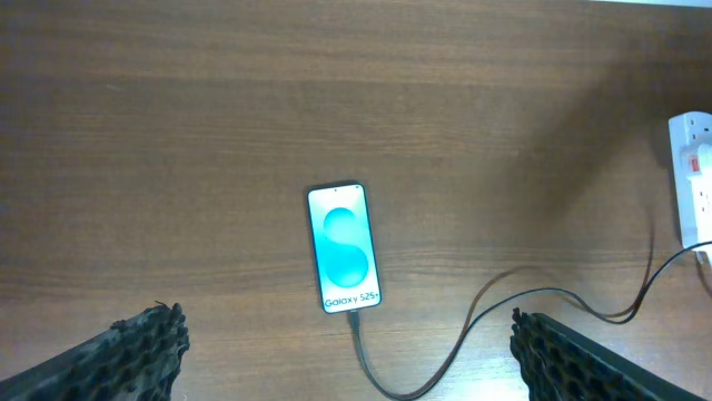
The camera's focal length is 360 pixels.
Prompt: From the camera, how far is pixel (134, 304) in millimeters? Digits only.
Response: 430

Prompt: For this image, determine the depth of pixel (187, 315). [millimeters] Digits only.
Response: 436

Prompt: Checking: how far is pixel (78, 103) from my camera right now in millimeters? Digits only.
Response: 448

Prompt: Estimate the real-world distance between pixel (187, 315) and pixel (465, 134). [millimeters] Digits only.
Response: 437

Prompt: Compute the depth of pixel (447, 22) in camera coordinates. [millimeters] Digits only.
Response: 531

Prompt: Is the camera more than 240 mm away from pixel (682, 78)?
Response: yes

